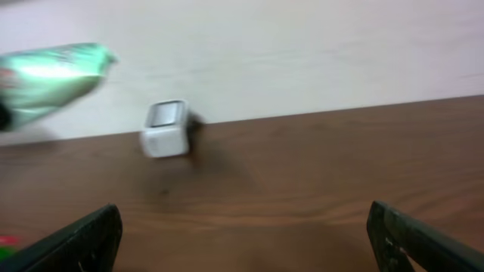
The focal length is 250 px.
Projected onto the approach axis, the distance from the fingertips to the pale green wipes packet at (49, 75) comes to 4in.
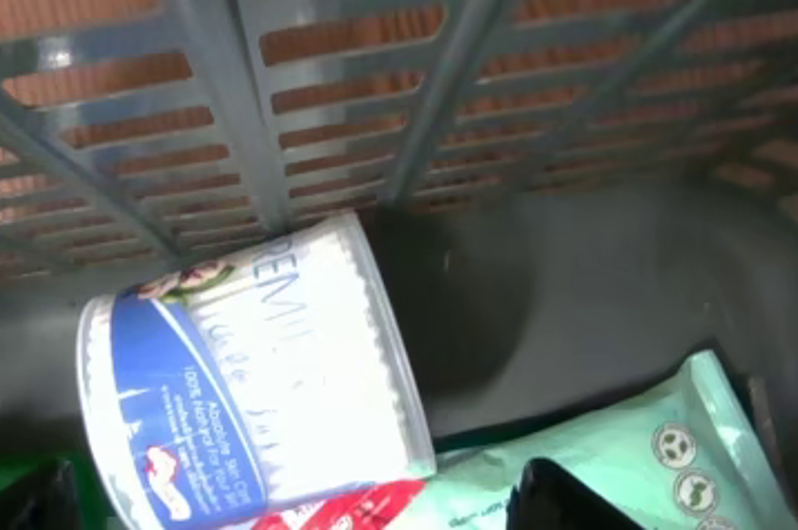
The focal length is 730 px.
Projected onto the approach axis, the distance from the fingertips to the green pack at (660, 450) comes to 4in.
